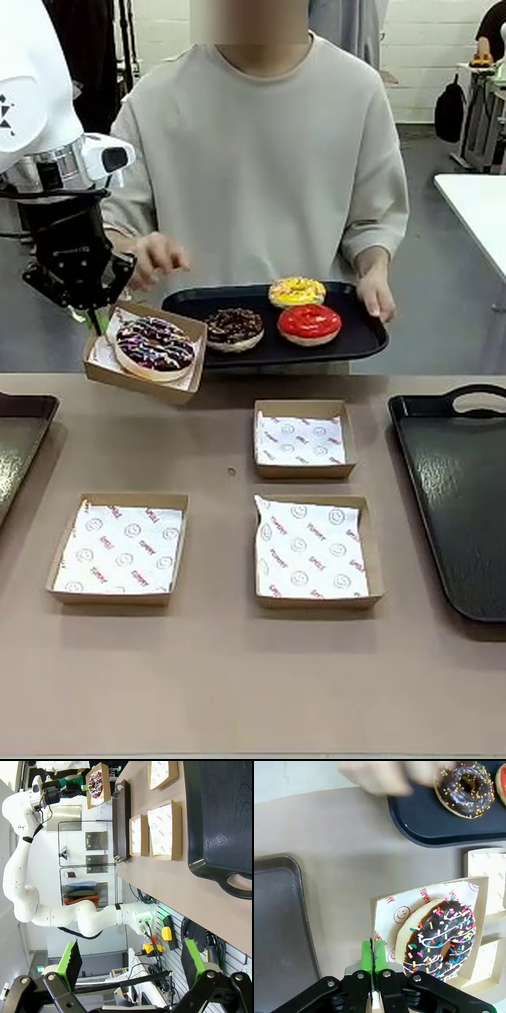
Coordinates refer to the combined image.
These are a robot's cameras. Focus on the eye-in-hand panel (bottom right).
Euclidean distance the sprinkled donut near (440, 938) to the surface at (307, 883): 9.8 in
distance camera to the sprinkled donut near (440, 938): 6.0 in
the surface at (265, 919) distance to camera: 12.4 in
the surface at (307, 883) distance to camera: 12.7 in
